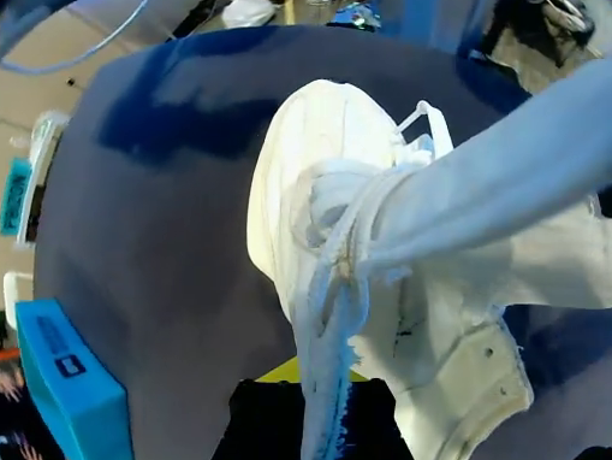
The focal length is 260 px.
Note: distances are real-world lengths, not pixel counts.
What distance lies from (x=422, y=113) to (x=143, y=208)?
1.219 ft

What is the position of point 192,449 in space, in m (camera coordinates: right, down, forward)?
(-0.180, 0.328, 0.250)

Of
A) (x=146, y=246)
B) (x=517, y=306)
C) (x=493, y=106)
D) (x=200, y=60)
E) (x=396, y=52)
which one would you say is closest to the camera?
(x=517, y=306)

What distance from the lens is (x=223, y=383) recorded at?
0.820ft

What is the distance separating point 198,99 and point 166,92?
0.318ft

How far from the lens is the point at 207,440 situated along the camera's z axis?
24.6cm

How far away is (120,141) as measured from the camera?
1.169 feet

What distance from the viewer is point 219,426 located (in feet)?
0.80

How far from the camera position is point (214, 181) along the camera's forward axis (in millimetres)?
283

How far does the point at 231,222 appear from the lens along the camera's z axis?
0.886 ft

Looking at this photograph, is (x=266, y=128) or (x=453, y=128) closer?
(x=453, y=128)

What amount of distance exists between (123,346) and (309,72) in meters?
0.48

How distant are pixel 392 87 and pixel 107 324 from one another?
0.54 meters

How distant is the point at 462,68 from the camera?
8.94 inches

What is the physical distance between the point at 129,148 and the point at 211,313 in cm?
31.8

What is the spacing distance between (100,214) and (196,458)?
44.1 cm

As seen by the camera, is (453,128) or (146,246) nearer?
(453,128)

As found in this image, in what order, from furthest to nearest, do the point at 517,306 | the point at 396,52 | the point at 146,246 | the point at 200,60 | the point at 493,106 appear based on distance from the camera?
the point at 200,60, the point at 146,246, the point at 396,52, the point at 493,106, the point at 517,306

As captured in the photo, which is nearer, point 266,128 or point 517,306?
point 517,306

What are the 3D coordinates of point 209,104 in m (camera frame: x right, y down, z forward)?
(-0.133, -0.177, 0.305)

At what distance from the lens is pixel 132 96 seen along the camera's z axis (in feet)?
1.22

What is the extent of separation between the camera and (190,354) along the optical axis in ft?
0.87

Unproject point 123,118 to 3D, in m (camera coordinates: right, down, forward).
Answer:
(-0.356, -0.229, 0.368)
